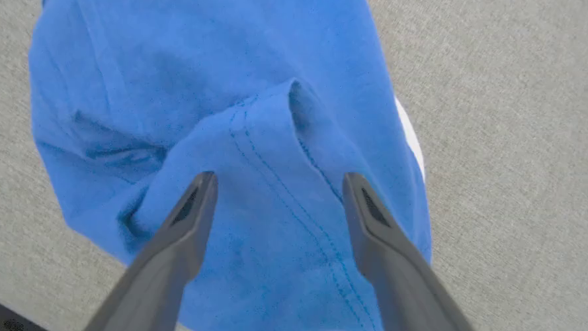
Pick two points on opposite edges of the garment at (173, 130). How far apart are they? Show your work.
True span ≈ 15.1 cm
Endpoints: (33, 130), (402, 130)
Span in the image = 402 - 33 = 369 px
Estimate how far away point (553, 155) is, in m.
0.22
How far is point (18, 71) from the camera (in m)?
0.16
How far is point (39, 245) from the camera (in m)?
0.17
